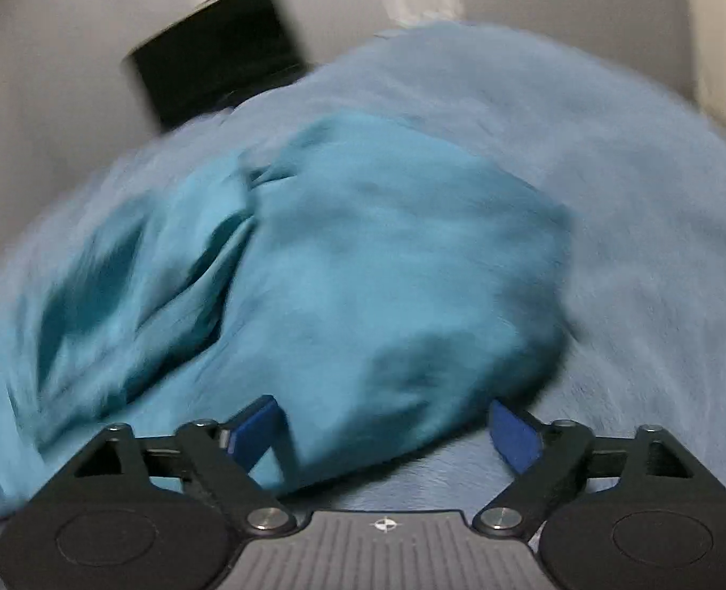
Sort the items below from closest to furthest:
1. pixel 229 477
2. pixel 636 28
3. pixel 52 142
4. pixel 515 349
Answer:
pixel 229 477 → pixel 515 349 → pixel 636 28 → pixel 52 142

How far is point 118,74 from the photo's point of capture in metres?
1.663

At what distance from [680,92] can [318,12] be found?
6.365ft

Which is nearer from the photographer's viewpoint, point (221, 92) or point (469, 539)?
point (469, 539)

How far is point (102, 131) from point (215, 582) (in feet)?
8.278

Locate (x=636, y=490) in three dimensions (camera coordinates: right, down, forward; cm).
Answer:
(5.0, 3.6, 5.6)

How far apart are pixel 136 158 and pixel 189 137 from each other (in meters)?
0.195

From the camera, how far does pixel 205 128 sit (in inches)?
31.71

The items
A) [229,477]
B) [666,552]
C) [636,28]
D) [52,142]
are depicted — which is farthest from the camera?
[52,142]

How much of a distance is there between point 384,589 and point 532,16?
2076 mm

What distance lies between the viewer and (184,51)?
5.029ft

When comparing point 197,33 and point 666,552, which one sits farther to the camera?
point 197,33

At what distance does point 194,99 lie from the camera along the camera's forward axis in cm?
168.2

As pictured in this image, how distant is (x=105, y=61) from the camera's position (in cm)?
161.1

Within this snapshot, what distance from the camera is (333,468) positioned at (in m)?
0.128

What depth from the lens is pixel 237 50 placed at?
1552mm

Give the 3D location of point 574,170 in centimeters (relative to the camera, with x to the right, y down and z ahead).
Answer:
(13.0, -7.9, 22.1)

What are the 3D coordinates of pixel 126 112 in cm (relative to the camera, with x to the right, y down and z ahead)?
(-129.5, -101.0, 179.1)

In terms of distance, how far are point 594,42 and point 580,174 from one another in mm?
1968

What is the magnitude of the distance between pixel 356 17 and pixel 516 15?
0.728 m

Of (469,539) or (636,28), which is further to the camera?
(636,28)

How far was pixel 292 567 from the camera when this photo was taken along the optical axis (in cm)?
4.9

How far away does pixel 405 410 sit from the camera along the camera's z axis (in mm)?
135
